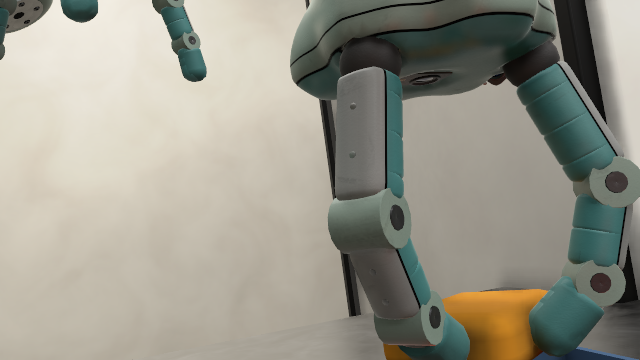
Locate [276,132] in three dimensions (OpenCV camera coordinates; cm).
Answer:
(-23.4, -25.5, 305.0)

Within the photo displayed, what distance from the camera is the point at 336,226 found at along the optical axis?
15.9 centimetres

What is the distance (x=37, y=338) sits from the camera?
2582mm

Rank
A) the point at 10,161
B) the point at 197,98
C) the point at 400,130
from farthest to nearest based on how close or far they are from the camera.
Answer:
the point at 197,98
the point at 10,161
the point at 400,130

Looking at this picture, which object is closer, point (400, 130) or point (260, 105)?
point (400, 130)

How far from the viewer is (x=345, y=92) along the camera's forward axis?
16.9 centimetres

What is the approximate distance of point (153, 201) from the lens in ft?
9.221

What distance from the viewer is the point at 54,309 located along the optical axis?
2617 millimetres

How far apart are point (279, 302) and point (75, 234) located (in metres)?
1.052

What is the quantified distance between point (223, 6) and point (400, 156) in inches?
120.87

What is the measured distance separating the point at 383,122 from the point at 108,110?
2.857m

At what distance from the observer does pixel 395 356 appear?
203mm

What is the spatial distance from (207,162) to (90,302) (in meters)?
0.870

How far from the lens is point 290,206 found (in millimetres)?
3026

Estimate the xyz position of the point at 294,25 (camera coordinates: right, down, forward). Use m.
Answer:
(-0.142, -0.859, 3.156)

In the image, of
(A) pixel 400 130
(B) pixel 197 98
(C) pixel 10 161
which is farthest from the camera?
(B) pixel 197 98

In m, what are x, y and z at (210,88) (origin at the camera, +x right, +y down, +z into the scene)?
(-0.573, -0.478, 2.967)

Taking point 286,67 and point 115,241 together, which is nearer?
point 115,241

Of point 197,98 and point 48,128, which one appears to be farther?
point 197,98

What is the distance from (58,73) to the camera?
2.743 m

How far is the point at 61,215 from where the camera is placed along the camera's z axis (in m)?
2.673

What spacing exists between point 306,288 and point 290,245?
0.796 ft

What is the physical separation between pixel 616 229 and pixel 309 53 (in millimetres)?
119
